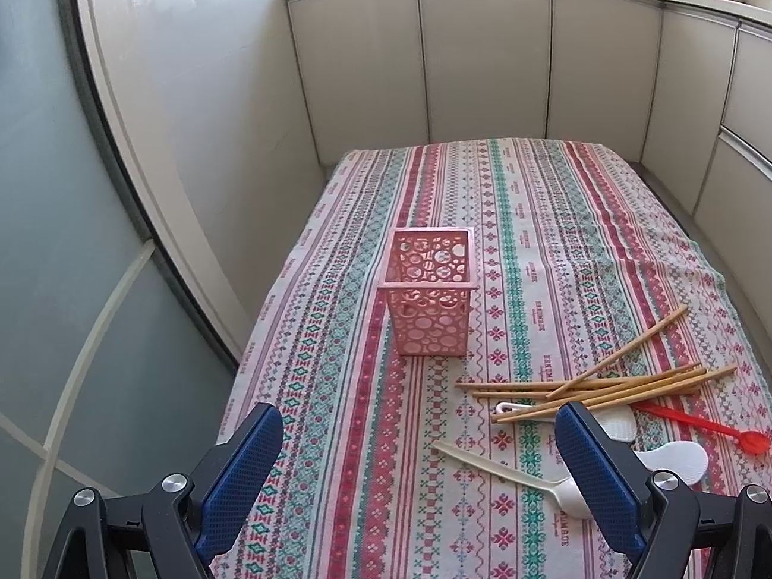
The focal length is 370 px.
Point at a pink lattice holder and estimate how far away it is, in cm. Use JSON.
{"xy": [433, 304], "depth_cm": 29.9}
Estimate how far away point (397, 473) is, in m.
0.279
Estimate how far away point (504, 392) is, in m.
0.321
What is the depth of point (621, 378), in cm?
31.4
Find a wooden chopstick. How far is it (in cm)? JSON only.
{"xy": [561, 390], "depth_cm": 30.9}
